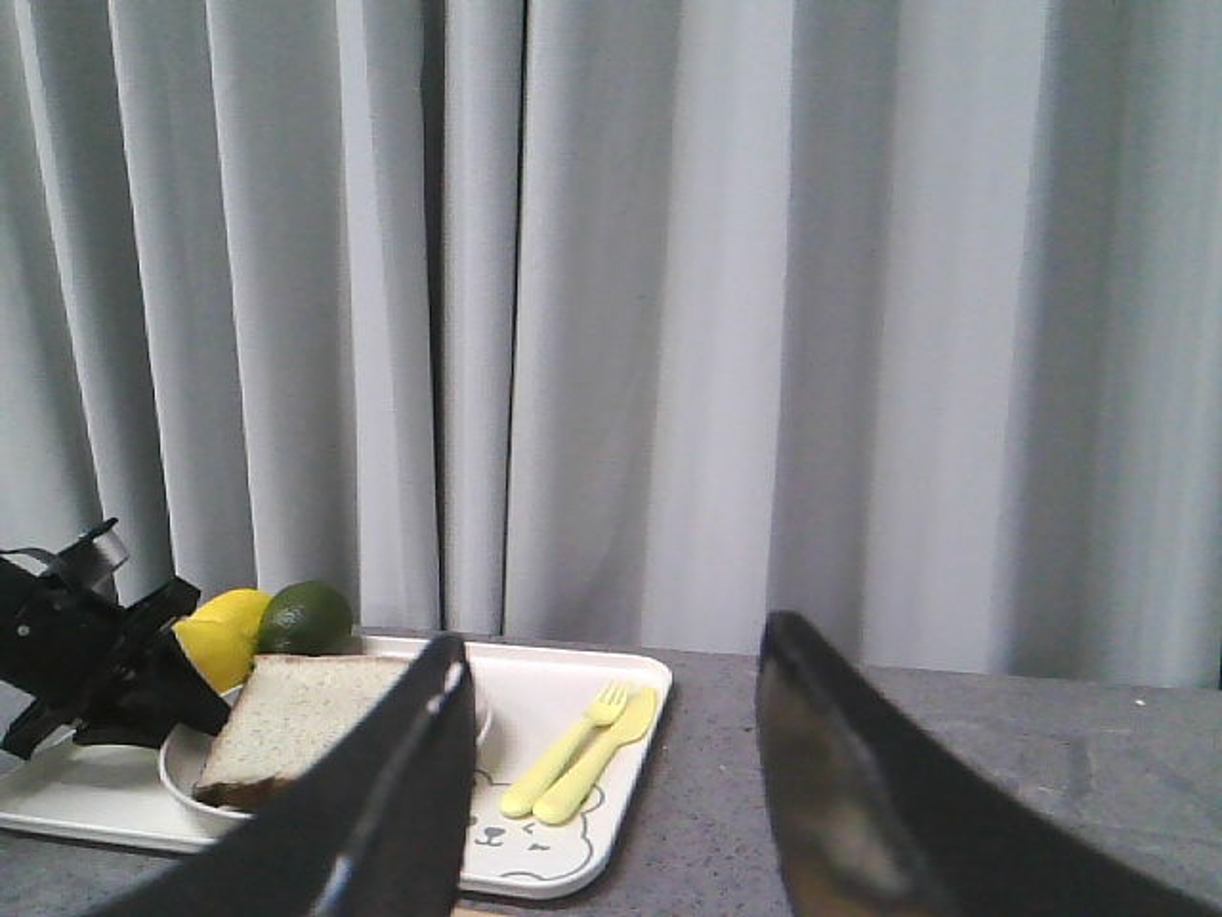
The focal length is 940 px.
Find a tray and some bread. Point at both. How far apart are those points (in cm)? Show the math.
Tray: pixel (100, 793), depth ≈ 56.5 cm
Bread: pixel (298, 705), depth ≈ 56.2 cm
Gap across the image ≈ 13.0 cm
Depth gap = 56.5 − 56.2 = 0.3 cm
Distance = √(gap across the image² + depth gap²) = √(13.0² + 0.3²) = 13.0 cm
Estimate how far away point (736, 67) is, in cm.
69.0
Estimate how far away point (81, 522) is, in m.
0.889
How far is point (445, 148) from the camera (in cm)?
72.8
